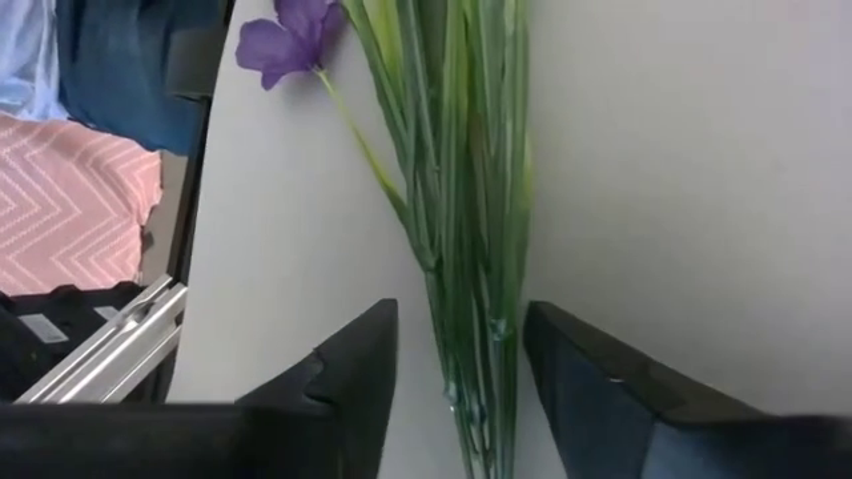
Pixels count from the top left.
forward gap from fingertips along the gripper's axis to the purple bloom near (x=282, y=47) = 2.1 inches.
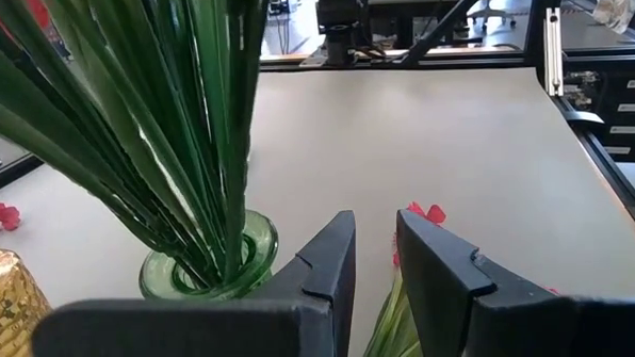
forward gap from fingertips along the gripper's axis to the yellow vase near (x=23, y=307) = 3.3 inches.
